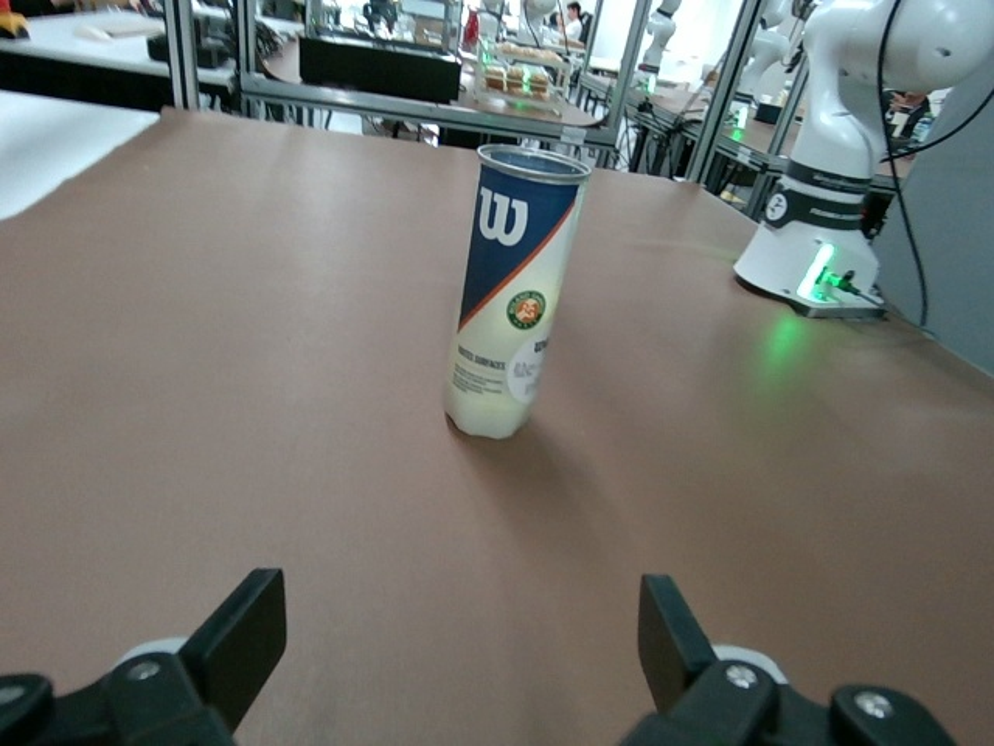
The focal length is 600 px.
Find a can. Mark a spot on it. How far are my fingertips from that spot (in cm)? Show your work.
Where the fingertips would meet: pixel (463, 607), depth ≈ 16.4 cm
Can: pixel (513, 297), depth ≈ 41.8 cm
Forward = object depth − fingertip depth = 41.8 − 16.4 = 25.4 cm
Right of the fingertips ≈ 1.8 cm
Down from the fingertips ≈ -11.9 cm
Total distance = √(forward² + right² + down²) = √(25.4² + 1.8² + (-11.9)²) = 28.1 cm
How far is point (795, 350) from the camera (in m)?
0.735
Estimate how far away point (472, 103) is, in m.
2.047
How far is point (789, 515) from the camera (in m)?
0.464
